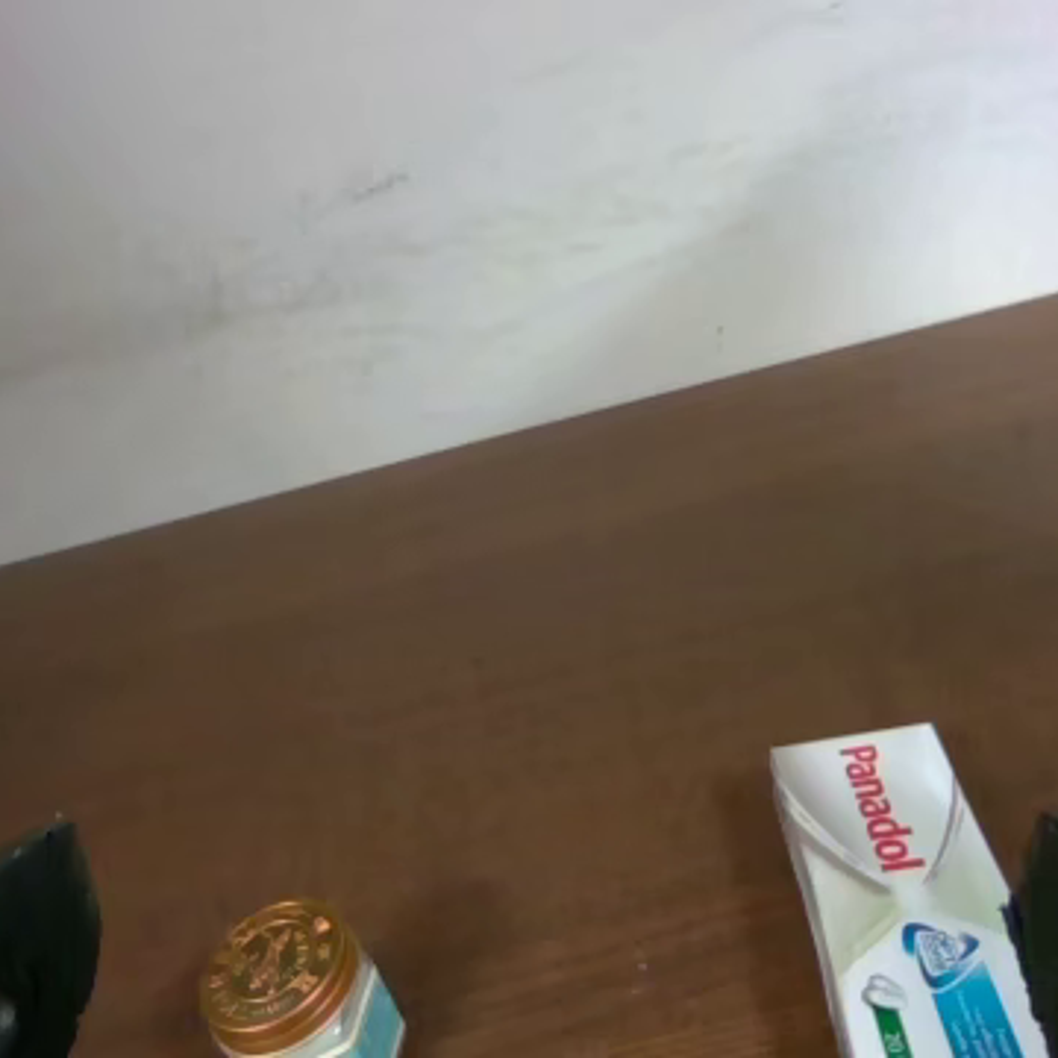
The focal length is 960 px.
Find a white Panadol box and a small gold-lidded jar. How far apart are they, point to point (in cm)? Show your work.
White Panadol box: pixel (897, 871), depth ≈ 25.0 cm
Small gold-lidded jar: pixel (298, 1000), depth ≈ 23.0 cm
Gap across the image ≈ 15.4 cm
Depth gap = 25.0 - 23.0 = 2.0 cm
Straight-line distance = √(gap across the image² + depth gap²) = √(15.4² + 2.0²) = 15.5 cm
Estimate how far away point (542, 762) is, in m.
0.36
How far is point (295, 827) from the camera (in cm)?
36.1
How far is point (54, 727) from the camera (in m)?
0.46
